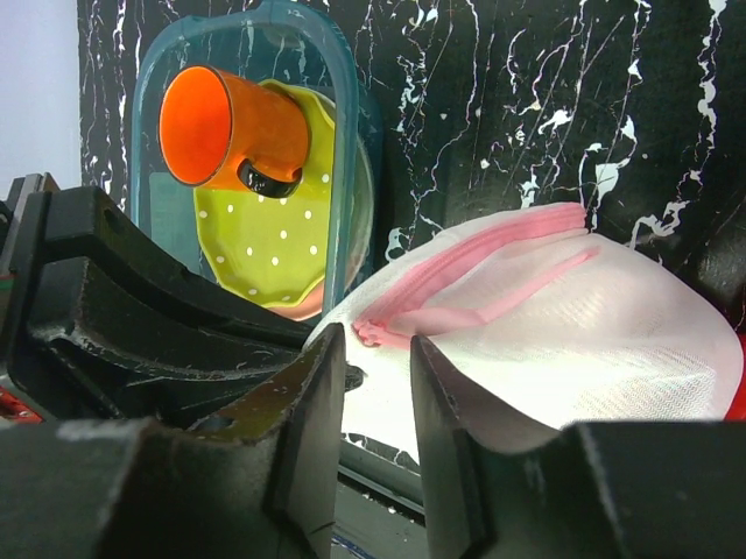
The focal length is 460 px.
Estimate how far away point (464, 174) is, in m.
0.33
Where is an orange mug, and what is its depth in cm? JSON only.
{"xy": [234, 134], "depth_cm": 31.1}
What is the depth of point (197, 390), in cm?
15.5
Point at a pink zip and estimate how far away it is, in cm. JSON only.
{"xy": [398, 317], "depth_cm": 16.0}
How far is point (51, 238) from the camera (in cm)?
11.3
